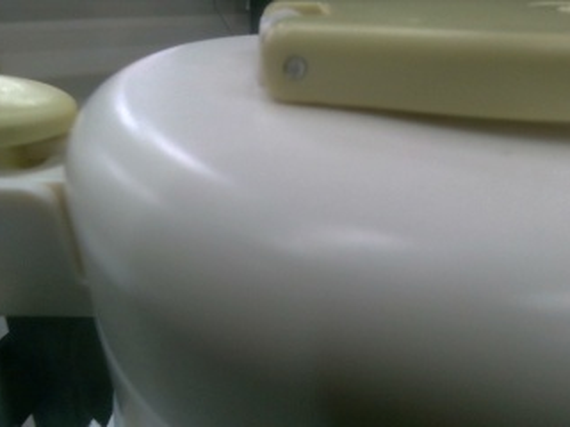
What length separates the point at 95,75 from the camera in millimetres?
1242

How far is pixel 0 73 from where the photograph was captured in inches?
42.84

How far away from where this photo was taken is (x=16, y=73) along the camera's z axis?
111.1 centimetres

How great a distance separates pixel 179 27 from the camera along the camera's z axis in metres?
1.326

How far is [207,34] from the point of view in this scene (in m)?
1.404

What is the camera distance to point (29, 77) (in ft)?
3.716

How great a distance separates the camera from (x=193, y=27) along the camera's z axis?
53.33 inches
